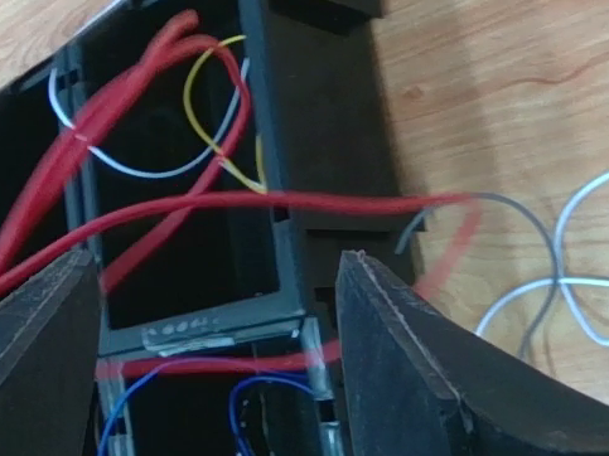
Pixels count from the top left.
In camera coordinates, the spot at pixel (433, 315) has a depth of 111 mm.
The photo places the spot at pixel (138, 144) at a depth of 366 mm.
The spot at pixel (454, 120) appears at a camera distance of 321 mm.
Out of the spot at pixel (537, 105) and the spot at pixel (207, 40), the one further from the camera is the spot at pixel (207, 40).
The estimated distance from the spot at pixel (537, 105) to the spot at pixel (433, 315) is 206 mm.
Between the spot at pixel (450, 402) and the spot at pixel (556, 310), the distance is 229 mm.
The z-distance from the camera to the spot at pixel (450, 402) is 82 mm.
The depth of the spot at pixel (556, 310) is 298 mm.
